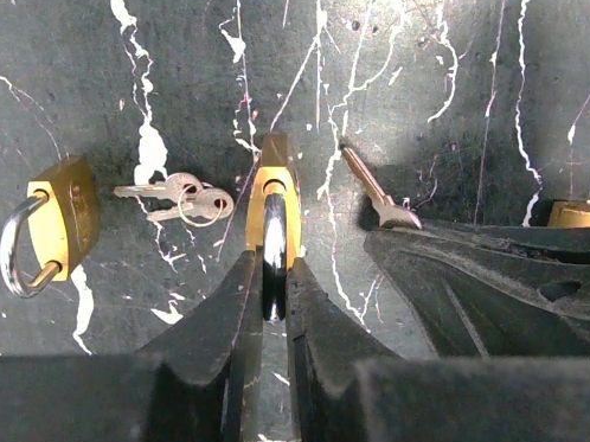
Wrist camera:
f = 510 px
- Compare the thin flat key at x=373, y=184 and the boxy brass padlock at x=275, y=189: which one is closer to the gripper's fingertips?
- the boxy brass padlock
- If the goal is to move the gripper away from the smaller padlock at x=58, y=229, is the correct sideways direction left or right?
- right
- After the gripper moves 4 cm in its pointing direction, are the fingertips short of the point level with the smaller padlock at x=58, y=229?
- nope
